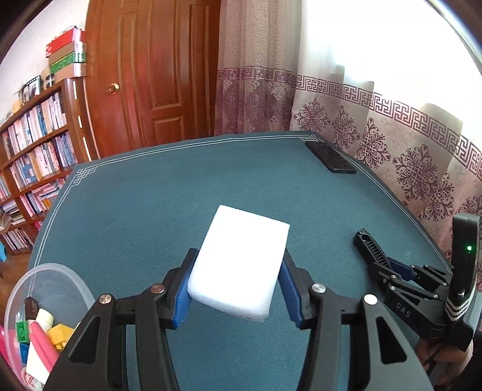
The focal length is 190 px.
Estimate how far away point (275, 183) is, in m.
0.323
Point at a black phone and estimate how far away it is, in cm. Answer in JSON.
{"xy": [330, 158], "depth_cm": 40.5}
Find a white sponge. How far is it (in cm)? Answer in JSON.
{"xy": [235, 272], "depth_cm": 9.0}
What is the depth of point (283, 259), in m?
0.102
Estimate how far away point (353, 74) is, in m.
0.332
